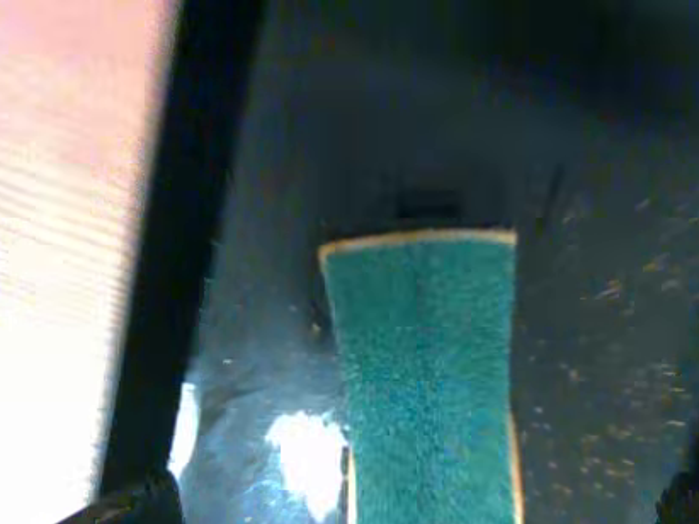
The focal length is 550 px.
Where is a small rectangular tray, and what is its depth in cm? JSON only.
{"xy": [640, 341], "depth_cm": 18.4}
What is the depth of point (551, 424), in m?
0.188
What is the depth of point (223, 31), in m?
0.163
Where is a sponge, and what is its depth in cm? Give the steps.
Position in the image: (426, 392)
Endpoints: (345, 389), (510, 386)
Size in the image = sqrt((510 - 345)**2 + (389 - 386)**2) = 165 px
Physical size ~ 4.7 cm
Distance from the camera = focal length * physical size / size in the image = 550 * 4.7 / 165 = 15.7 cm
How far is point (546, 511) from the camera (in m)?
0.192
